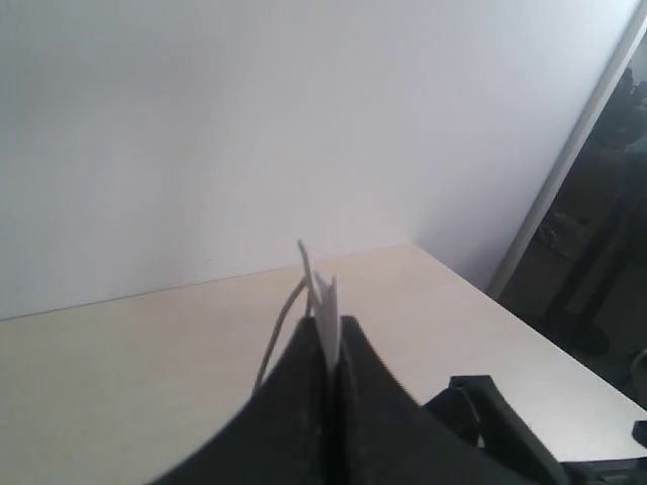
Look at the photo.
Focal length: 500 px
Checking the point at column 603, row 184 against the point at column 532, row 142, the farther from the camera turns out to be the point at column 603, row 184.
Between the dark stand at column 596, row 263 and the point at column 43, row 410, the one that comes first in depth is the point at column 43, row 410.
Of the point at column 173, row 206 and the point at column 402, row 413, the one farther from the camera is the point at column 173, row 206.
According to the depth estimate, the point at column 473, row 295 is 100.2 cm from the camera.
